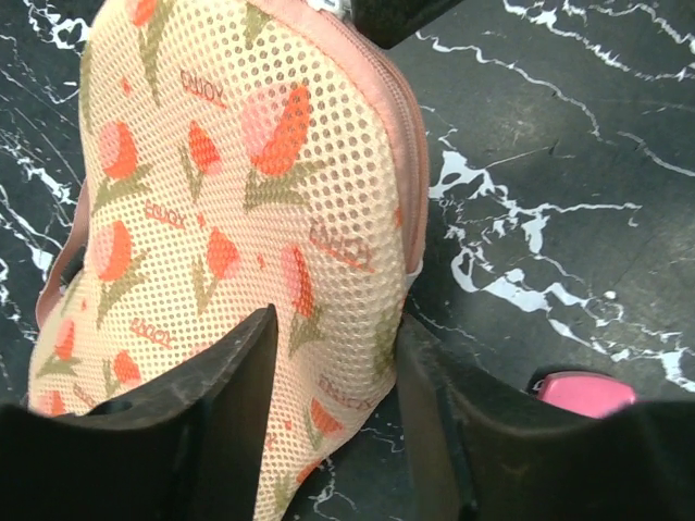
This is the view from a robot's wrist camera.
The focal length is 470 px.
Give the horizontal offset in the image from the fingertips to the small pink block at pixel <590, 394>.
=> 110 mm right
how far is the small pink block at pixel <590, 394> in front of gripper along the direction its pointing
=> 6 mm
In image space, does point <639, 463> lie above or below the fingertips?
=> below
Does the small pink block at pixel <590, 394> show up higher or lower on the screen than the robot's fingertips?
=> lower
